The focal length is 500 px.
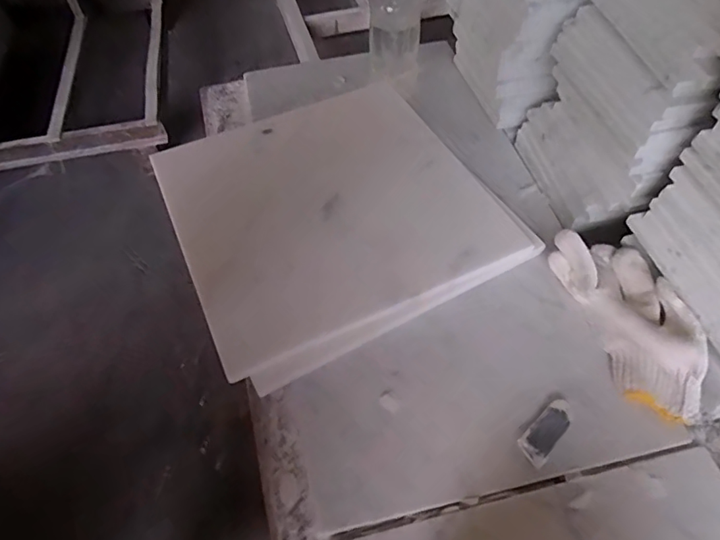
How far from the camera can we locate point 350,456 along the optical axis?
1.311 feet

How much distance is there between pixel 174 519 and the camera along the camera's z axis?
119.6cm

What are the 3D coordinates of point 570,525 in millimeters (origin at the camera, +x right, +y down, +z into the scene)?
(153, 186, 362)

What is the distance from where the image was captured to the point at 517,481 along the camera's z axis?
0.382 meters

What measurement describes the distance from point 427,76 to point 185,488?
1094 millimetres

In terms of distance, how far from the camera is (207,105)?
0.700 m

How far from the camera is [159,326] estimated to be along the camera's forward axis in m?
1.584

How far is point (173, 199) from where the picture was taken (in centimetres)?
50.7

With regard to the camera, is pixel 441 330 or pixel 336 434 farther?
pixel 441 330

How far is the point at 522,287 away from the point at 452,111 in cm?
26.3

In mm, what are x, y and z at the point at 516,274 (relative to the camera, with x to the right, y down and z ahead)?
(153, 4, 489)

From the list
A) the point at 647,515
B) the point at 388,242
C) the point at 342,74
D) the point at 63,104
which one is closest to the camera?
the point at 647,515

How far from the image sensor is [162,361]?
1567 millimetres

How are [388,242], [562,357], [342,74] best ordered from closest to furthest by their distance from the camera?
[562,357]
[388,242]
[342,74]

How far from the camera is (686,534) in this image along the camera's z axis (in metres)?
0.358

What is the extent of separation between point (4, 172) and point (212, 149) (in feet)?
5.428

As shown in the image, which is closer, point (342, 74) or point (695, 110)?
point (695, 110)

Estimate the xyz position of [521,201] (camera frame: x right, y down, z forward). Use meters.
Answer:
(0.174, -0.074, 0.538)

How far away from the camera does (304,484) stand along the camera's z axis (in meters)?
0.394

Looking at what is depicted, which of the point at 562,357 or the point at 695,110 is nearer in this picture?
the point at 695,110

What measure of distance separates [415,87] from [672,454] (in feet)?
1.589

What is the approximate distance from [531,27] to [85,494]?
1.312 metres

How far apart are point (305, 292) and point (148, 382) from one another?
1080 mm
